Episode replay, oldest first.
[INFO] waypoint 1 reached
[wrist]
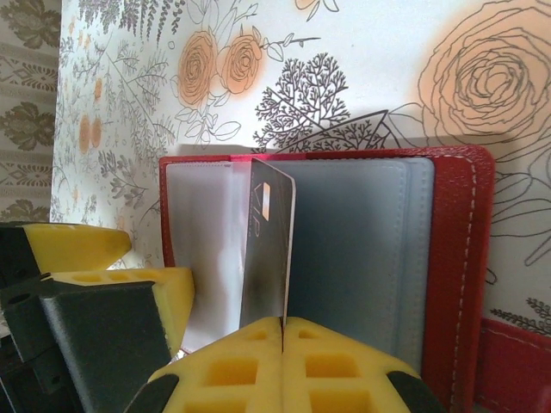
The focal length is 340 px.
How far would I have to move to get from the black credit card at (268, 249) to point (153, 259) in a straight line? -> Close to 14.0 cm.
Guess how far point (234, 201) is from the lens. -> 14.4 cm.
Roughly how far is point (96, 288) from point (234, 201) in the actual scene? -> Close to 6.1 cm.
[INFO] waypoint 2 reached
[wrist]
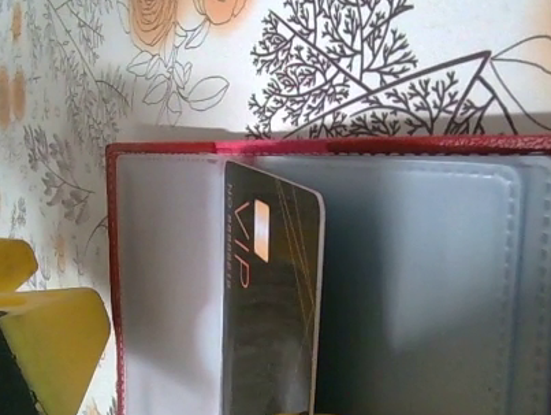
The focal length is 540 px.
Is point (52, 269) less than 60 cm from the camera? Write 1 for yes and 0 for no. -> 1
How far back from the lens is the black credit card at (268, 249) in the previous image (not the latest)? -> It's 10.3 cm away.
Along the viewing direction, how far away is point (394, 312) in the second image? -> It's 8.5 cm away.
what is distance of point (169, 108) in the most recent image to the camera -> That's 16.1 cm.
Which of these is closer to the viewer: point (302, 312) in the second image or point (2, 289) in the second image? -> Point (302, 312) in the second image is closer to the camera.
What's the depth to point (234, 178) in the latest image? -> Estimated at 11.6 cm.
